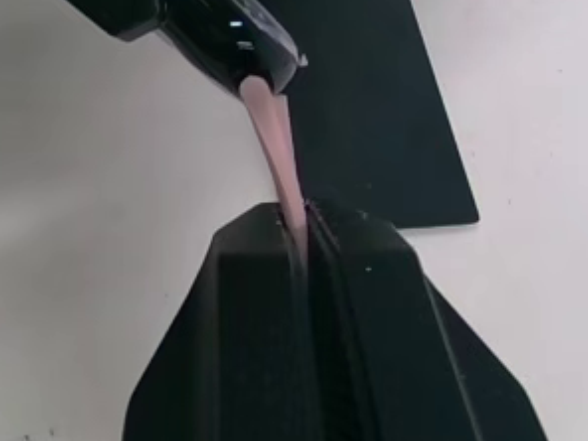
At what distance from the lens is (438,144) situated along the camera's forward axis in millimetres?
203

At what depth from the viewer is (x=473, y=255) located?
200 millimetres

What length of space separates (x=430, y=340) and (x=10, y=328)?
9.7 cm

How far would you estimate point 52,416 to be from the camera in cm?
14.1

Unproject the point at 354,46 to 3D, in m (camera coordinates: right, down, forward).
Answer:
(0.016, -0.046, 0.204)

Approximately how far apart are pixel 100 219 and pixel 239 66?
0.086m

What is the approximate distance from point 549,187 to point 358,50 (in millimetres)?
66

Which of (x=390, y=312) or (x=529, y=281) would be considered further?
(x=529, y=281)

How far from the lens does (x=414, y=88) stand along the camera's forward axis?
0.208 meters

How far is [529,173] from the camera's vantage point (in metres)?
0.220

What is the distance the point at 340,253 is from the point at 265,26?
24 mm

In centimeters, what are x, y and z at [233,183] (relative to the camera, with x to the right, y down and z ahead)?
(-1.4, -0.8, 17.5)

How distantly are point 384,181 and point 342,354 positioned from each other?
0.408 feet

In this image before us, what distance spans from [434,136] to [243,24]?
13.2 centimetres

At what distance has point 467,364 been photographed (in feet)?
0.232

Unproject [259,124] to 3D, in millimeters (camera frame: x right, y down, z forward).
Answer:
(-4, -11, 88)

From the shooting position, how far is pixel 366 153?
0.628ft

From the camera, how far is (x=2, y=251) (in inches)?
5.76

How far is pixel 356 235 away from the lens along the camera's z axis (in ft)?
0.274
